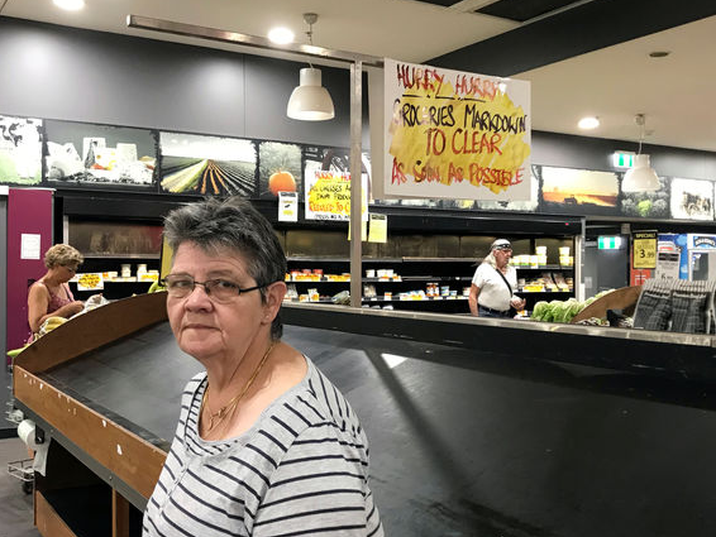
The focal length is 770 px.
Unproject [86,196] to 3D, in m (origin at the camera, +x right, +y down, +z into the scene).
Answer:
(-2.48, -0.66, 7.14)

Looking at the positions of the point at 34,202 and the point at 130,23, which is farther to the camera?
the point at 34,202

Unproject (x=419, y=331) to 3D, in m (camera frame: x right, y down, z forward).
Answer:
(0.19, 0.20, 2.44)

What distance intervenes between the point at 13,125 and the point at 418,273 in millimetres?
4826

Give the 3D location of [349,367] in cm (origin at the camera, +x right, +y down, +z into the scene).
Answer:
(-3, 32, 249)

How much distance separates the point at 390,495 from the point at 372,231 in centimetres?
333

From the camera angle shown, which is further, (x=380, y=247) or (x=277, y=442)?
(x=380, y=247)

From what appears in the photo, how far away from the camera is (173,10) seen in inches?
266

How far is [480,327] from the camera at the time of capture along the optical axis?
217cm

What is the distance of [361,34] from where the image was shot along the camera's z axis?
7.33m

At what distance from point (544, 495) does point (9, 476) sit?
5075 mm

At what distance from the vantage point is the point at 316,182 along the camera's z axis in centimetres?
843

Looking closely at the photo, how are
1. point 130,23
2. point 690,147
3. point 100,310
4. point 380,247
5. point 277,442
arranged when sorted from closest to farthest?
1. point 277,442
2. point 130,23
3. point 100,310
4. point 380,247
5. point 690,147

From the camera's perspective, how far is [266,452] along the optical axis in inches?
45.4

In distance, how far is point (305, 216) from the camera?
27.1 feet

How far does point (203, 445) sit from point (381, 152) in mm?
1767

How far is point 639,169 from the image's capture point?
881 cm

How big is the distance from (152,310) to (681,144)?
33.2 feet

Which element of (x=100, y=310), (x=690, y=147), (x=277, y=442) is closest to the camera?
(x=277, y=442)

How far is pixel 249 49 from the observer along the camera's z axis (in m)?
8.11

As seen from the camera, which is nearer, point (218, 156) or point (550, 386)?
point (550, 386)

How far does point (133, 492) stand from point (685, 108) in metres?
8.64

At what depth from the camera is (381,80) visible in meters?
3.06
